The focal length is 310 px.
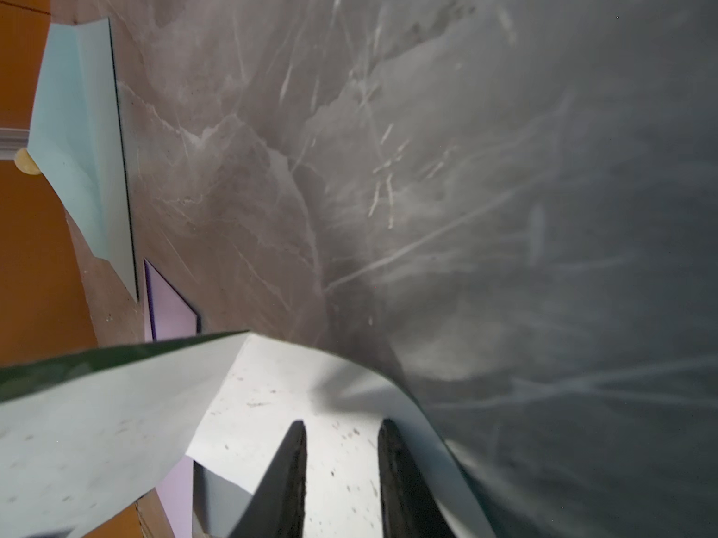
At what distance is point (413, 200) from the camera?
0.079 metres

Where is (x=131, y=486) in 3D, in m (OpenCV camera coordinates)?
(-0.096, 0.086, 0.129)

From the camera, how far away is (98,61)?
0.242 metres

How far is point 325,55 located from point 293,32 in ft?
0.056

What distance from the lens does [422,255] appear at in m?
0.080

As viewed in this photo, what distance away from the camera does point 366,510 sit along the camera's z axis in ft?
0.367

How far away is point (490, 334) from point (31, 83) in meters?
0.777

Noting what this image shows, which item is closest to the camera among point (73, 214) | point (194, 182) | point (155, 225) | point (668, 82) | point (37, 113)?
point (668, 82)

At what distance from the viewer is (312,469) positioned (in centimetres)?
12.6

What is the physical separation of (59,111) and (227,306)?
313 mm

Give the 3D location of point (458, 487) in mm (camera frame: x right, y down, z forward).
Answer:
(27, 54, 86)

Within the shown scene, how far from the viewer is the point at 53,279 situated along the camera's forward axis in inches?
23.46

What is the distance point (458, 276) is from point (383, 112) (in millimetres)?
43

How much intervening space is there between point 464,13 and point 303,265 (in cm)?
8.0

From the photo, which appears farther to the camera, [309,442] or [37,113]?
[37,113]

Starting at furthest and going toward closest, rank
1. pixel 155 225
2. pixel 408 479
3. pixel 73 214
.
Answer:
1. pixel 73 214
2. pixel 155 225
3. pixel 408 479

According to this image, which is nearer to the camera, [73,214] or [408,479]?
[408,479]

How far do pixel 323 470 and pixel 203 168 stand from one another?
0.457ft

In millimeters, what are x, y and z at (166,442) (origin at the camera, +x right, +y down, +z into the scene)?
(-82, 69, 130)

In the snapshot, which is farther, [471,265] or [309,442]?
[309,442]

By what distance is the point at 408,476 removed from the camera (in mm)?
73

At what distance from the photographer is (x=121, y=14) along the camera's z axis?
0.193 m

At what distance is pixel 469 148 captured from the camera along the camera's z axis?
0.068 m
